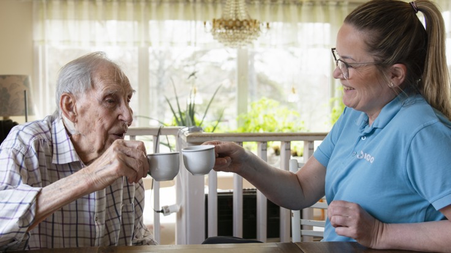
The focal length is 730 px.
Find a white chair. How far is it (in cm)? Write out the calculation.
Position in the image: (307, 220)
Opposite edges: (296, 159), (310, 241)
Size in the image = √((310 - 296)² + (241 - 159)²) = 83 px
True size ≈ 26.0 cm
Depth = focal length · true size / size in the image = 730 · 26.0 / 83 = 228.7 cm
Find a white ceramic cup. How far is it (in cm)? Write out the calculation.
Position in the image: (163, 165)
Opposite edges: (149, 169), (179, 161)
Size in the image = √((179 - 149)² + (169 - 161)²) = 31 px
True size ≈ 7.2 cm
Depth = focal length · true size / size in the image = 730 · 7.2 / 31 = 169.5 cm
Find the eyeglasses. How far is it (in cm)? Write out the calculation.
Position in the image: (346, 65)
Opposite edges: (335, 62), (380, 62)
Size in the image = 380 - 335 = 45 px
True size ≈ 10.7 cm
Depth = focal length · true size / size in the image = 730 · 10.7 / 45 = 173.6 cm
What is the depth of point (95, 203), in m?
1.861
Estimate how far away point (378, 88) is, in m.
1.702
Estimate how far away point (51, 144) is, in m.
1.850
